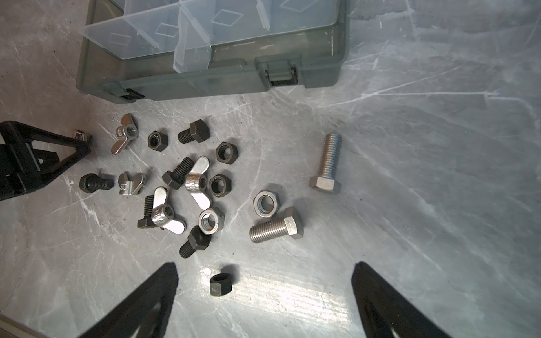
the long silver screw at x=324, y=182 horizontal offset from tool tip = right: 5.2 cm
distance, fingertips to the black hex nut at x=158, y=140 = 21.4 cm
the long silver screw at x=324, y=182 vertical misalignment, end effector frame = up: 0.3 cm
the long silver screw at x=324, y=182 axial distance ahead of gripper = 7.3 cm
